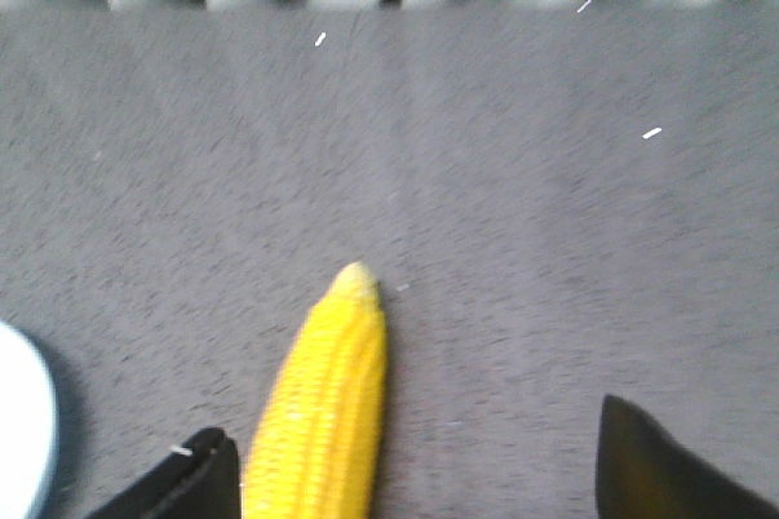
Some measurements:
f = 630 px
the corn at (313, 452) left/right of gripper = Left.
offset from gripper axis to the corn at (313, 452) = 41 millimeters left, then 73 millimeters down.
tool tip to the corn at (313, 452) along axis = 112 millimeters.
